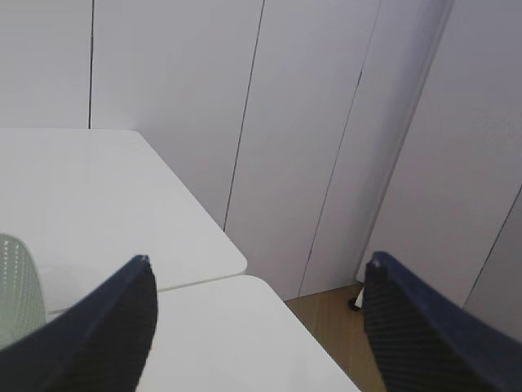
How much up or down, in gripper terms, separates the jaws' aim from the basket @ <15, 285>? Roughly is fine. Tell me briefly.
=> 168 mm down.
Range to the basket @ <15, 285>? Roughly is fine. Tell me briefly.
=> 370 mm or so.
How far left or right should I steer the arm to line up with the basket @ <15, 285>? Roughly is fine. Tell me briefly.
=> 220 mm to the left, roughly.
